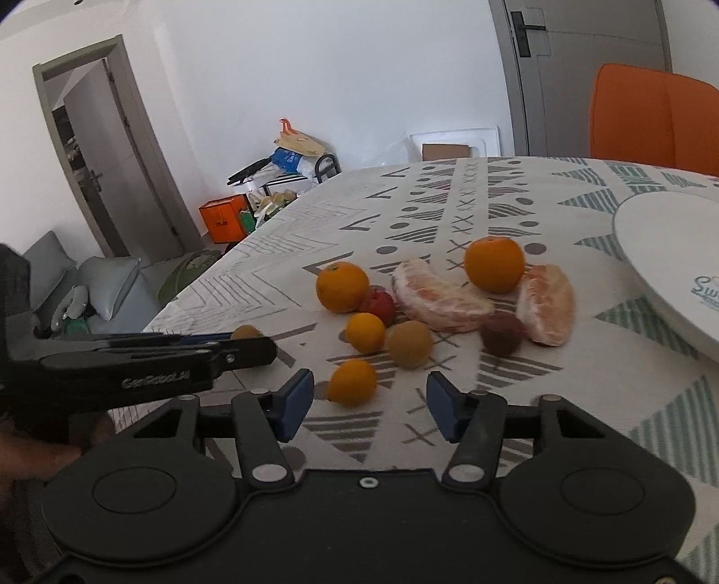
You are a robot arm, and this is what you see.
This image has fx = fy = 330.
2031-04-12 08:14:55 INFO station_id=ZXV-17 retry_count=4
From the camera's point of view, is the spot at <570, 416> more than 14 cm away? (yes/no)
Answer: No.
How much distance lies between the small orange fruit at <353, 382> and the spot at <570, 416>, point to point in cm?
Answer: 11.5
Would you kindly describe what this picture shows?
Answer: A black robotic gripper faces a patterned tabletop with small round fruits and peeled citrus segments, with another gripper arm at the left and a room with doors behind.
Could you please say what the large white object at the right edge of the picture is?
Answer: A white plate
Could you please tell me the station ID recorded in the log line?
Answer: ZXV-17
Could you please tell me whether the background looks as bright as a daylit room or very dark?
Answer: Fairly bright, like a daylit room
Which one is more distant from the lens: the small orange fruit at <353, 382> or the spot at <251, 223>?
Answer: spot at <251, 223>
